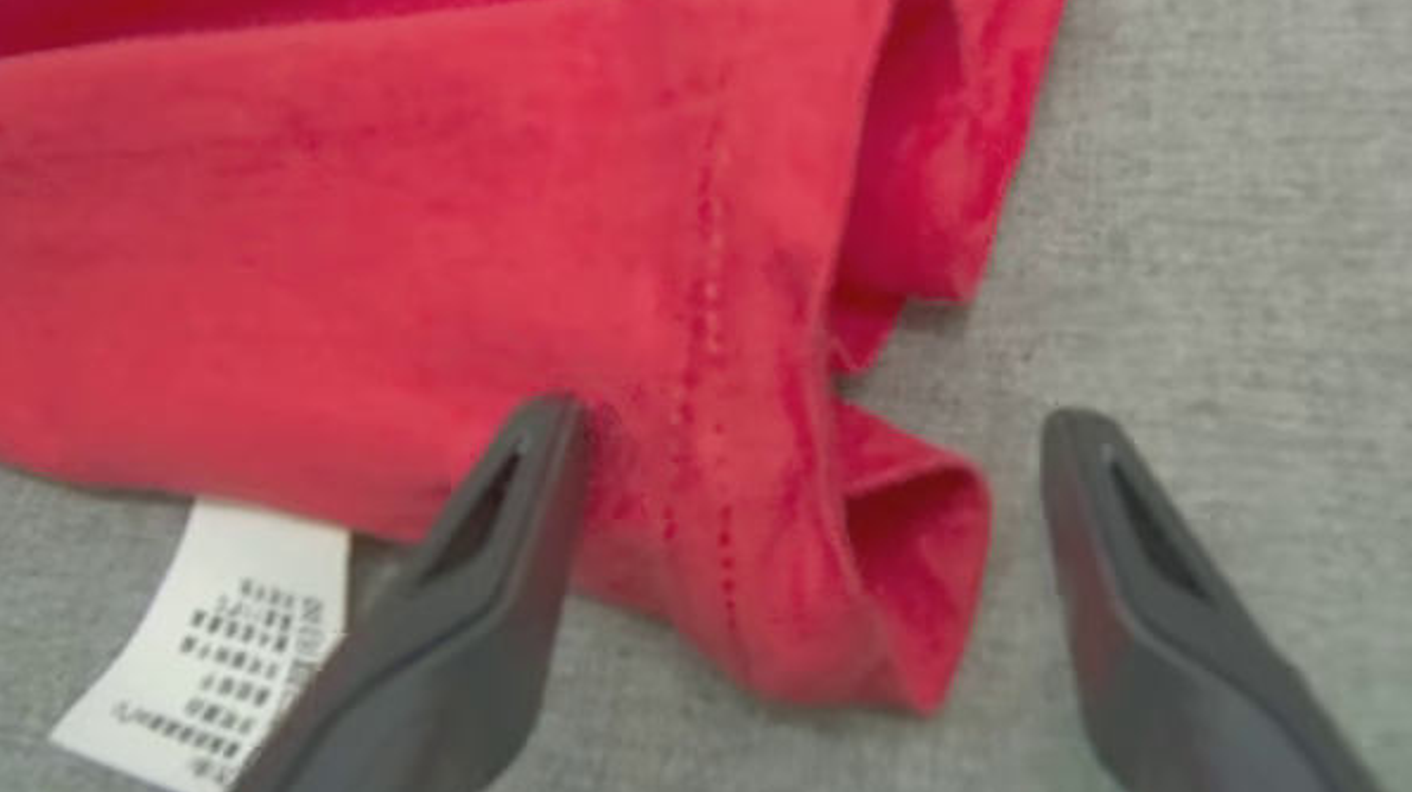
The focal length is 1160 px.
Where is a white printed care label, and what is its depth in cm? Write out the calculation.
Position in the image: (229, 650)
Opposite edges: (136, 780), (299, 520)
Span in the image = sqrt((299 - 136)**2 + (780 - 520)**2) = 307 px
Actual span ~ 3.0 cm
Distance from the camera = focal length * actual span / span in the image = 1160 * 3.0 / 307 = 11.3 cm
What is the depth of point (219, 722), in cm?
11.3
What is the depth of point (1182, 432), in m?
0.11
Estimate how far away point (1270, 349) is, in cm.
11.2
